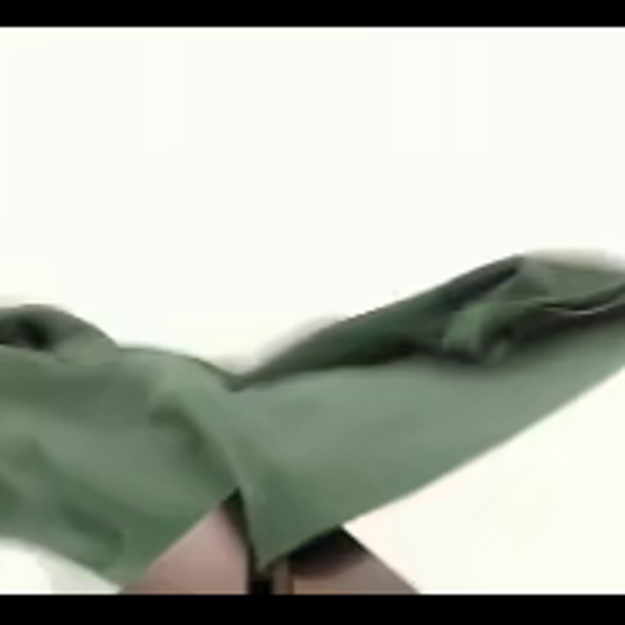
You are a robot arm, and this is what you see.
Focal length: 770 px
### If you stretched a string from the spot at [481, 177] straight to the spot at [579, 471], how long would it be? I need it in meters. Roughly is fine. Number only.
0.18

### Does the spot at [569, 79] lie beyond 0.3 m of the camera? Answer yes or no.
Yes.

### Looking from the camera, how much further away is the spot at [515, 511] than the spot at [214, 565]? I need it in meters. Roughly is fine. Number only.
0.32

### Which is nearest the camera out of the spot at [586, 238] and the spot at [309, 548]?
spot at [309, 548]

